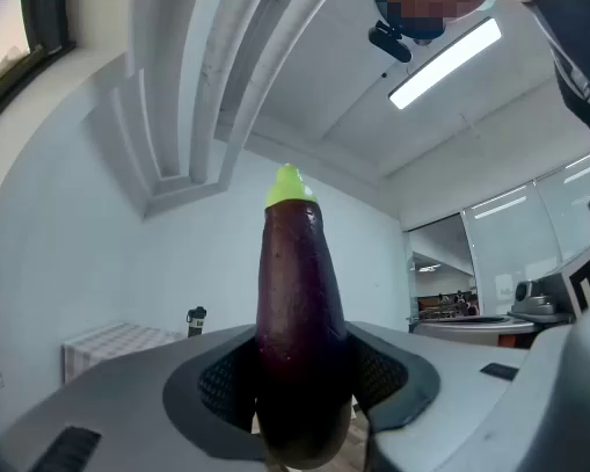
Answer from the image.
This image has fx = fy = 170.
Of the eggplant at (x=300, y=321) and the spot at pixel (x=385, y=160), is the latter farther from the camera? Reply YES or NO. YES
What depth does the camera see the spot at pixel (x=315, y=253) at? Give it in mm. Close to 90 mm.
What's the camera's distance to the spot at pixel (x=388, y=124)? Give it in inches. About 67.0 in from the camera.
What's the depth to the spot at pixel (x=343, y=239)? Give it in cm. 136.0 cm, roughly.
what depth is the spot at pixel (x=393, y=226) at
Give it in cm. Its depth is about 162.5 cm.
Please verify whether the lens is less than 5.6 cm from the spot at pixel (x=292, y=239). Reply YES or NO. NO
